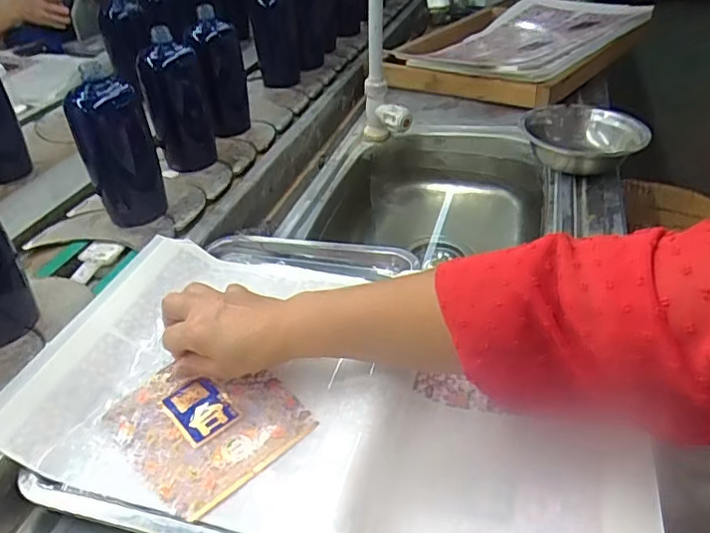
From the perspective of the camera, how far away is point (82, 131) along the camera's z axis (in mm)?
662

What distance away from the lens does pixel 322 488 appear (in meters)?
0.391

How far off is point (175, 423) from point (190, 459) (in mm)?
39

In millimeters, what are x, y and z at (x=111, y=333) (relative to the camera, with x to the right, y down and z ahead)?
(-230, 63, 529)

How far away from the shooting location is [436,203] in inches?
35.59

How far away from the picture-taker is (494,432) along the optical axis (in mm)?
438

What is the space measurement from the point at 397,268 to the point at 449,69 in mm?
600

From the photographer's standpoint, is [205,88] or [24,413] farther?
[205,88]

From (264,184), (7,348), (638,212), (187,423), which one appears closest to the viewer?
(187,423)

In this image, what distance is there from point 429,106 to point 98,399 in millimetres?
749

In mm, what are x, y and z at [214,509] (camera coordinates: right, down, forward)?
(-99, 172, 395)

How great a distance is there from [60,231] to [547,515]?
639 mm

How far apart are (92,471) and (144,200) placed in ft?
1.267

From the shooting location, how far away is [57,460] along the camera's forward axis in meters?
0.434

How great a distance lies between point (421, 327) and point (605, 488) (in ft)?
0.533

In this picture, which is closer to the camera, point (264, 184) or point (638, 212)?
point (264, 184)

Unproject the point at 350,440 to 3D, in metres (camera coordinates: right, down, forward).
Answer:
(-0.003, 0.129, 0.418)

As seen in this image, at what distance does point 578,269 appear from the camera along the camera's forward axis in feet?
1.083

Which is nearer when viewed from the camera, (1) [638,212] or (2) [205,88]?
(2) [205,88]

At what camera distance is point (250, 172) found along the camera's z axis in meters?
0.792

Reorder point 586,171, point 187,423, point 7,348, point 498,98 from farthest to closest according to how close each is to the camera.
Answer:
1. point 498,98
2. point 586,171
3. point 7,348
4. point 187,423

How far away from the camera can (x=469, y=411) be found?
1.486 feet

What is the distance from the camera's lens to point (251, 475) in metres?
0.418
